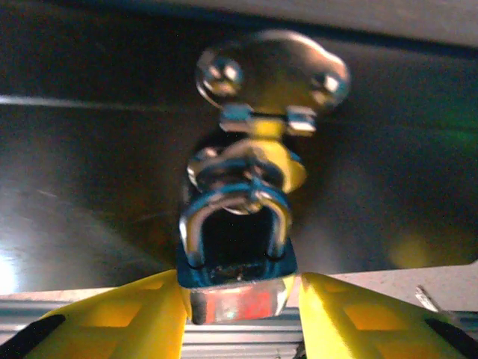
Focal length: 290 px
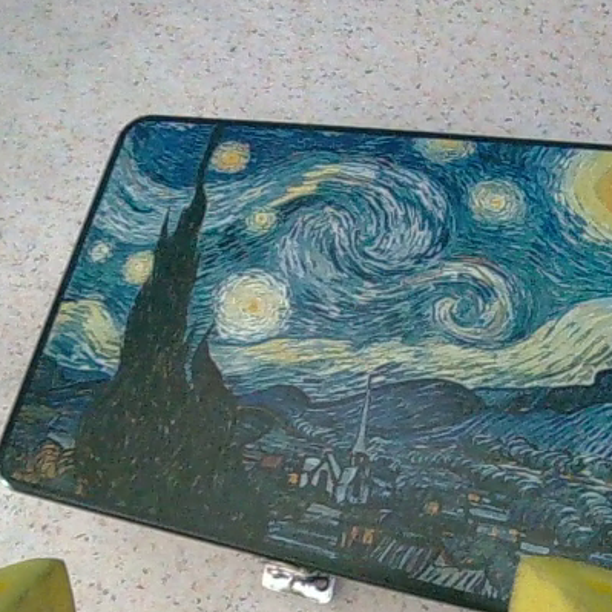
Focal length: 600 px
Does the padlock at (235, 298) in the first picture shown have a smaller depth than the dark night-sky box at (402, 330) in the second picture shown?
yes
